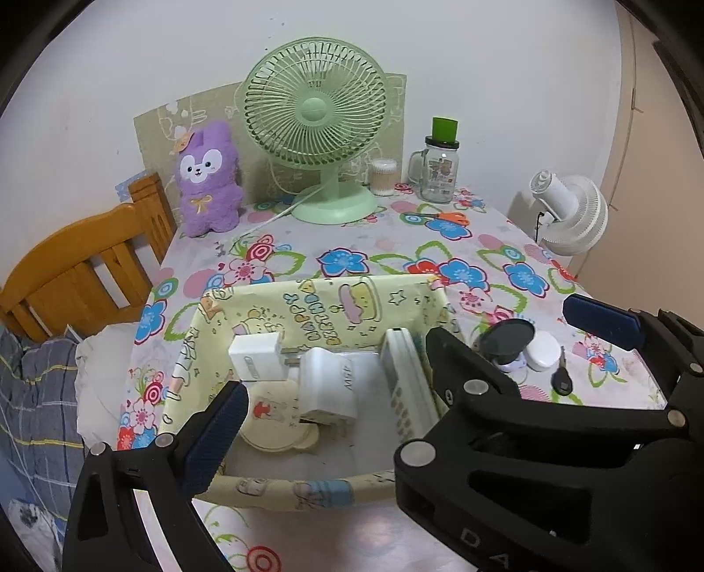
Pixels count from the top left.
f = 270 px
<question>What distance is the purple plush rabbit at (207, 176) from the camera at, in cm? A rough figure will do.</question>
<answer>40 cm, roughly.</answer>
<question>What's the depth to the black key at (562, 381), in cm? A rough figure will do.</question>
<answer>It's 23 cm away.</answer>
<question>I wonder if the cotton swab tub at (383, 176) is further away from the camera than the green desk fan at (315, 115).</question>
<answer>yes</answer>
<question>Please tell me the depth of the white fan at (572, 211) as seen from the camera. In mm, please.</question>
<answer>The camera is 581 mm from the white fan at (572, 211).</answer>
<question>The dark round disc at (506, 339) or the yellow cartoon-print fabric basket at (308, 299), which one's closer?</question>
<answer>The yellow cartoon-print fabric basket is in front.</answer>
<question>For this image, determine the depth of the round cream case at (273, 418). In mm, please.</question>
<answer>Close to 208 mm.</answer>
